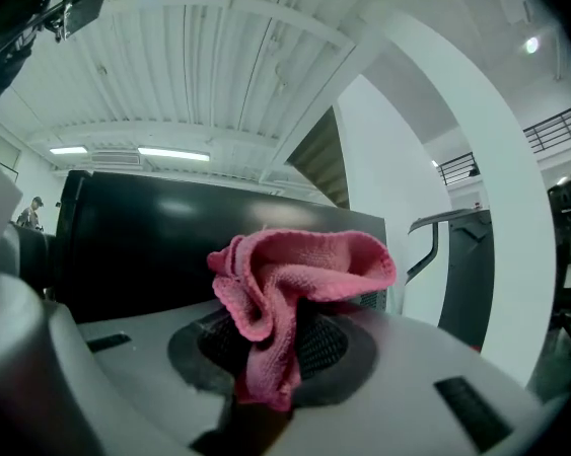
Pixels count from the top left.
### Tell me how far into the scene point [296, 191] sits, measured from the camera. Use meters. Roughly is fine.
It's 3.9 m away.

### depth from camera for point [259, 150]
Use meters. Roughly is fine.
About 2.6 m from the camera.

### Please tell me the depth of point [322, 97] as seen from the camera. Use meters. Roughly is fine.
Roughly 1.3 m.

